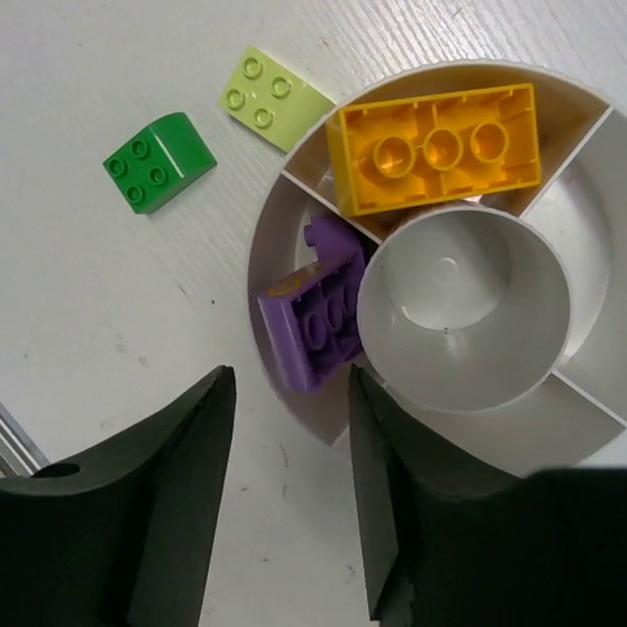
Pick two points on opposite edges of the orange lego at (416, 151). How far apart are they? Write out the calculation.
Physical span ≈ 6.5 cm
Edge pixels: (332, 164), (536, 133)
Apparent span = √((536 − 332)² + (164 − 133)²) = 206 px
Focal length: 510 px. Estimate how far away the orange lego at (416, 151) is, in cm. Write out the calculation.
Distance = focal length × physical span / apparent span = 510 × 6.5 / 206 = 16.1 cm
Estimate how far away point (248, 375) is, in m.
0.30
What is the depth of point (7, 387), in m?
0.34
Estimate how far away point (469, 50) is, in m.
0.24
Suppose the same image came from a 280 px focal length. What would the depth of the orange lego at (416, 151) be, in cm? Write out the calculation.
Distance = focal length × physical span / apparent span = 280 × 6.5 / 206 = 8.8 cm
